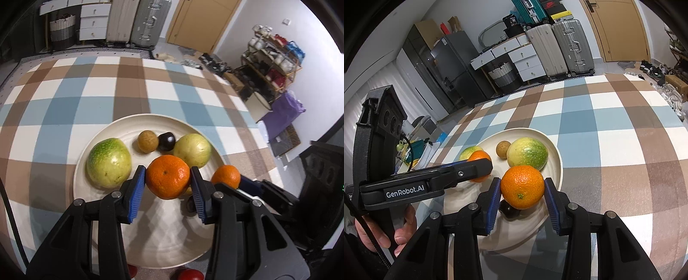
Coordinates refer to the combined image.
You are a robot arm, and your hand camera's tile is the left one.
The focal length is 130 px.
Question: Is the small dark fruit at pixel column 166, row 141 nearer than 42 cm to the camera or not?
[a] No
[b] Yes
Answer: b

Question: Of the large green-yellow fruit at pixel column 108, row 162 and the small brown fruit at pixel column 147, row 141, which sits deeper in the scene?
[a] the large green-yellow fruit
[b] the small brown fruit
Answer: b

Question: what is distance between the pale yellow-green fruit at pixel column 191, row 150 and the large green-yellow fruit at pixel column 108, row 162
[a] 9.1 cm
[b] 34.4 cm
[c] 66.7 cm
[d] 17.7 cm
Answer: a

